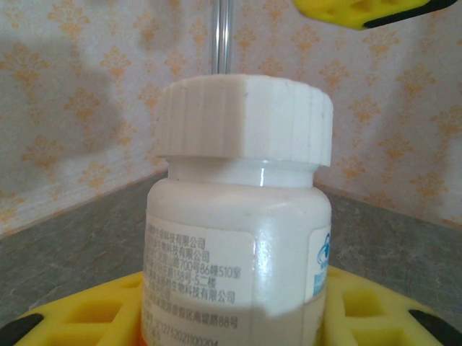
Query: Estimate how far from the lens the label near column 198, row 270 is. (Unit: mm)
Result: 52 millimeters.
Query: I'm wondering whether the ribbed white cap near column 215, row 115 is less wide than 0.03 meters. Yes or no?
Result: Yes.
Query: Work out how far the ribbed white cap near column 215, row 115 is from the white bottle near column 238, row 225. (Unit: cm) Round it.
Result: 2 centimeters.
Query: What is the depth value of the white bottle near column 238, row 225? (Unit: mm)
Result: 50 millimeters.
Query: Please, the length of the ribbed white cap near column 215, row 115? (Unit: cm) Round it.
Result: 4 centimeters.
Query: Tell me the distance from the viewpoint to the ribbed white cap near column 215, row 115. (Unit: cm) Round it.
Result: 5 centimeters.
